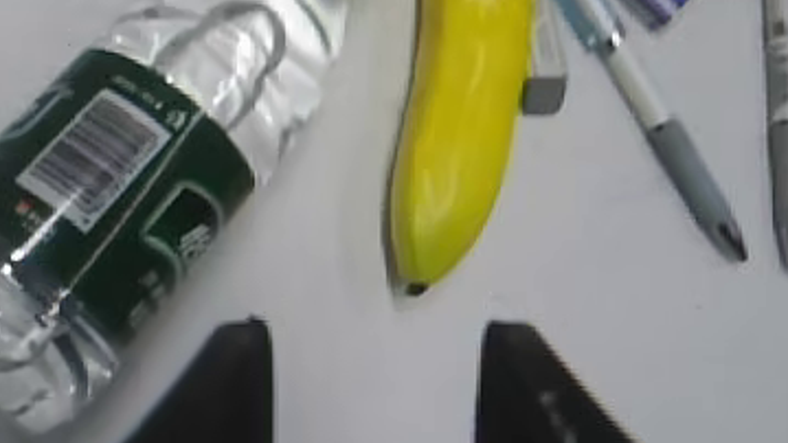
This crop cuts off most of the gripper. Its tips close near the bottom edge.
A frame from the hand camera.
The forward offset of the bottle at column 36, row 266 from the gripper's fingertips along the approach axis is 12 centimetres.
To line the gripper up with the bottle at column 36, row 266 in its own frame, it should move 8 centimetres to the left and 5 centimetres down.
